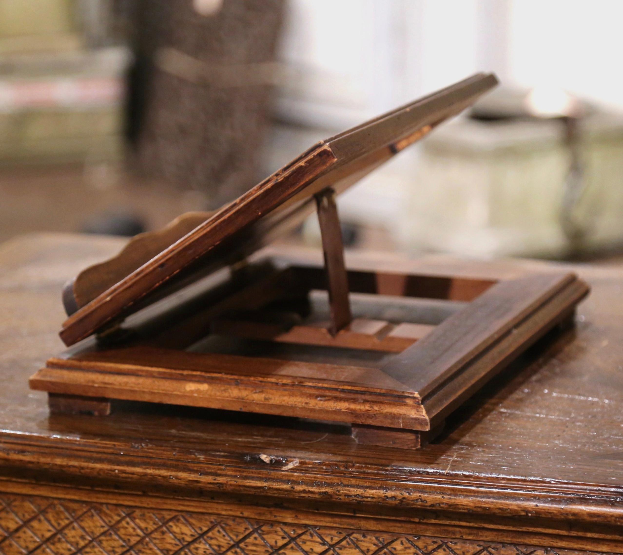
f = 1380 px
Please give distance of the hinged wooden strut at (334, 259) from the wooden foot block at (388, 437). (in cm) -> That's roughly 18.5 cm.
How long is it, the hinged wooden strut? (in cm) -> Best guess, 11.2 cm.
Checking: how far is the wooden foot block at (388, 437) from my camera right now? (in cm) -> I'd say 98.0 cm.
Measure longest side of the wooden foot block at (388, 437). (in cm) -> Somewhere around 5.4 cm.
